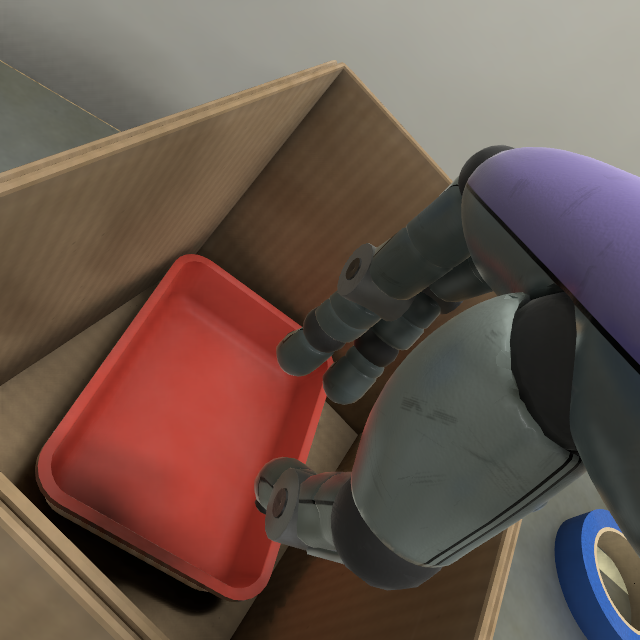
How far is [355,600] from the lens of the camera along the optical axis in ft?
0.743

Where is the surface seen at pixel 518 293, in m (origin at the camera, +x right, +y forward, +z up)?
(0.030, 0.090, 0.004)

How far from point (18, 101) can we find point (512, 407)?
407mm

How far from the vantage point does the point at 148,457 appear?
306 mm

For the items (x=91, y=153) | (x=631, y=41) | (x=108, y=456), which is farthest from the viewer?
(x=631, y=41)

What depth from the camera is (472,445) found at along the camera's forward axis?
0.083 meters

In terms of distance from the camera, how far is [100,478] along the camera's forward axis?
286mm

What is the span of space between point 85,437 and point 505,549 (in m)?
0.200

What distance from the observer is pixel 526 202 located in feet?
0.321

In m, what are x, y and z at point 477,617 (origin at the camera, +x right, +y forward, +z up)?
(0.043, 0.166, -0.082)

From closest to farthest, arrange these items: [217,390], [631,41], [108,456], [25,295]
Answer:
[25,295]
[108,456]
[217,390]
[631,41]

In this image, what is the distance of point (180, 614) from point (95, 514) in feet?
0.240

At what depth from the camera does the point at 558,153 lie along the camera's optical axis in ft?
0.354

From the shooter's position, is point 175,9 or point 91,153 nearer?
point 91,153

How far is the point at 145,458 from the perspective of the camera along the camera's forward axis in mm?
305

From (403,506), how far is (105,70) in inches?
16.95

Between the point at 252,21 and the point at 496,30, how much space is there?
0.523 feet

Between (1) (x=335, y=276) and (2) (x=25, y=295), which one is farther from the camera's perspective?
(1) (x=335, y=276)

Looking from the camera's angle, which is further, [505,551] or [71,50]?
[71,50]

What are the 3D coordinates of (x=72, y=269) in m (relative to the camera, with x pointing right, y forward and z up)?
(-0.092, 0.226, 0.019)

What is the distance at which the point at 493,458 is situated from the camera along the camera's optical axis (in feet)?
0.271

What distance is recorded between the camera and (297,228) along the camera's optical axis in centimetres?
35.2

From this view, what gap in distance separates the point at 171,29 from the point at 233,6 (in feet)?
0.153
